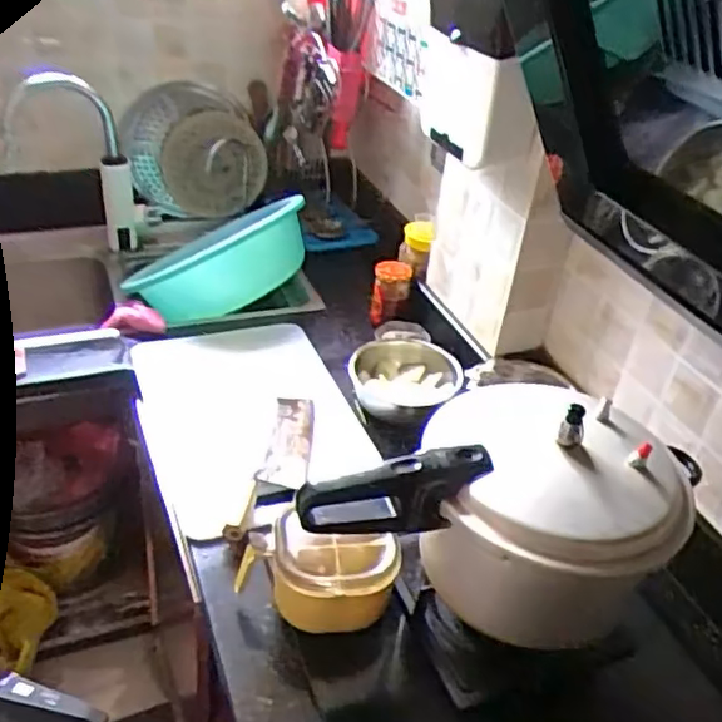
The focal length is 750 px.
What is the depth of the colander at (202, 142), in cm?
156.2
